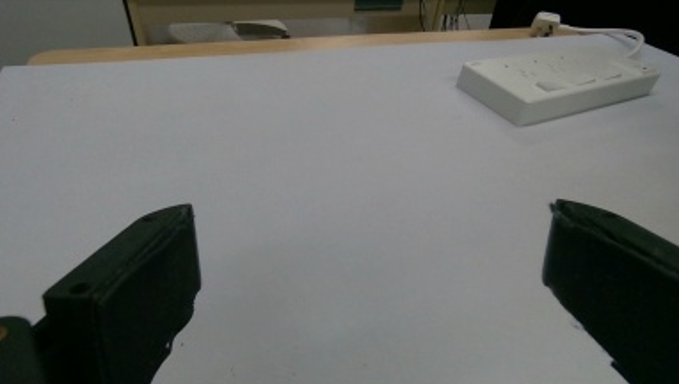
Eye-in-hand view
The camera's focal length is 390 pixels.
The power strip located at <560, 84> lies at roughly 37.1 centimetres from the camera.
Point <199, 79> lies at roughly 36.6 centimetres from the camera.
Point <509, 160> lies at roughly 30.8 centimetres from the camera.
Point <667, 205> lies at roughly 28.0 centimetres from the camera.
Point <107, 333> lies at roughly 5.9 centimetres from the camera.
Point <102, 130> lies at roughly 28.9 centimetres from the camera.
